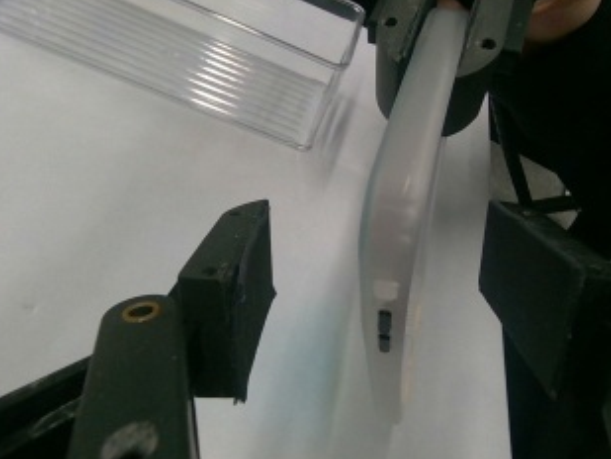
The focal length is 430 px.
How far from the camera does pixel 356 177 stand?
0.31 meters

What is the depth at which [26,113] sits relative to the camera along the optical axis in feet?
0.86

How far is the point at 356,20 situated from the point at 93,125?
0.28 meters

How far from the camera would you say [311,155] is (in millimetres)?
315

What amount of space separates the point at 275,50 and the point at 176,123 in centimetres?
13.6

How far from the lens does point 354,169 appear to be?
319 mm

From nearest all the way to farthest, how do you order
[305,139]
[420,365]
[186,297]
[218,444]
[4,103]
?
[186,297] < [218,444] < [420,365] < [4,103] < [305,139]

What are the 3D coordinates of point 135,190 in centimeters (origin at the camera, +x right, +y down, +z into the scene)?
(-9.7, -2.2, 25.2)

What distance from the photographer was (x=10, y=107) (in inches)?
10.33

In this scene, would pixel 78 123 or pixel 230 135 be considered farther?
pixel 230 135

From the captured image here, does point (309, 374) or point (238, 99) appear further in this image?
point (238, 99)

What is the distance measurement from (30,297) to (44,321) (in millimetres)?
14

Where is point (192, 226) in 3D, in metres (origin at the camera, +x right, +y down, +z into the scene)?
(-0.063, -0.002, 0.249)

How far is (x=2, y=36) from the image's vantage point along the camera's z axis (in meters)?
0.29

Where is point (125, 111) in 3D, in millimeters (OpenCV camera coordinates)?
(-116, -77, 286)

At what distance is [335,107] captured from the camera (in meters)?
0.36

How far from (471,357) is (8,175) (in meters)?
0.28

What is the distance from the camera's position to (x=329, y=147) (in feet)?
1.07

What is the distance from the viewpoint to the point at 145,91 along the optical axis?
0.991 feet

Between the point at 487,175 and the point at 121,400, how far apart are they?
37.0 centimetres

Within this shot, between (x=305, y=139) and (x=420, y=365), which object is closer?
(x=420, y=365)

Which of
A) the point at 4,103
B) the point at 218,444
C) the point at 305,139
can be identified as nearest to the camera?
the point at 218,444
